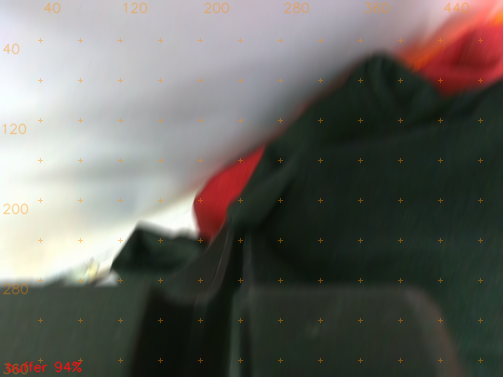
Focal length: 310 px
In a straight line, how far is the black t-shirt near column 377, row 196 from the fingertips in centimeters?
~6.6 cm

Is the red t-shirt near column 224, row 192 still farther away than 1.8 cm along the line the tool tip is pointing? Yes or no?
Yes

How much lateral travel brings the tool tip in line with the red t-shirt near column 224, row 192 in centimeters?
Left: 1.0 cm

